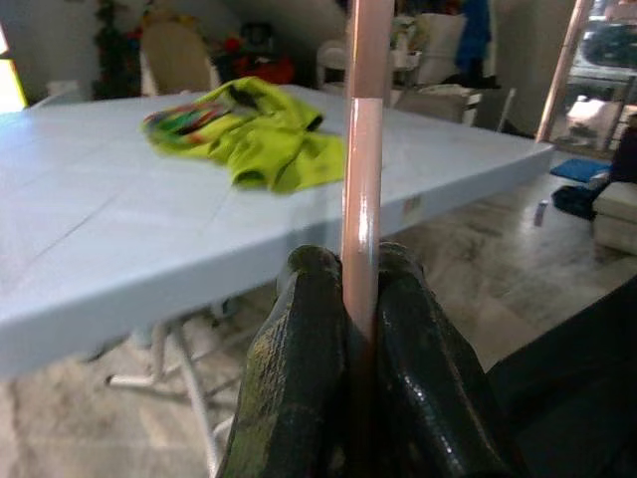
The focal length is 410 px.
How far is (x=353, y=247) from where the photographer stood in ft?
0.239

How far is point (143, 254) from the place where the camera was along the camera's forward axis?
0.314 m

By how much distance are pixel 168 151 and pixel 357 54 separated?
1.637 ft

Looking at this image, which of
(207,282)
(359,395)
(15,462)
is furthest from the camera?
(15,462)

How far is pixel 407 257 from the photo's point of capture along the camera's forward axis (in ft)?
0.279

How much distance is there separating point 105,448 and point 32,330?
2.861 ft

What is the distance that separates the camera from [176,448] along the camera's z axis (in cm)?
93.3

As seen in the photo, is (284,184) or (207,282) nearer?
(207,282)

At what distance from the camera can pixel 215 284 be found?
1.039ft

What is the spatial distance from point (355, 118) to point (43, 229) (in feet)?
1.194

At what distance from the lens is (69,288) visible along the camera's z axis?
27.2 cm

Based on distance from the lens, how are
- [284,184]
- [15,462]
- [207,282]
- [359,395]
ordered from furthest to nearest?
[15,462], [284,184], [207,282], [359,395]

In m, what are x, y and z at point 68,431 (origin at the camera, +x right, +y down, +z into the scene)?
(-0.616, 0.475, 0.970)

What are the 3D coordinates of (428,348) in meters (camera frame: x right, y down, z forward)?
(0.016, 0.017, 0.060)

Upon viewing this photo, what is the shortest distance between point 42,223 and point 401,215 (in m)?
0.346

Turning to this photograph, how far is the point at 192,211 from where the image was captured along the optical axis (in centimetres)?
38.2

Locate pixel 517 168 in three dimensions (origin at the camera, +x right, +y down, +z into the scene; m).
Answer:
(0.286, -0.098, 0.594)

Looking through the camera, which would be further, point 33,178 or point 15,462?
point 15,462

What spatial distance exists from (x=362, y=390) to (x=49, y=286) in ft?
0.923

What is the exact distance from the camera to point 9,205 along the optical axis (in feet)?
1.278

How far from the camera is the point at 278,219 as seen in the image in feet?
1.218

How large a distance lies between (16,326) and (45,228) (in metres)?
0.133

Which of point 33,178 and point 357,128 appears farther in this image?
point 33,178
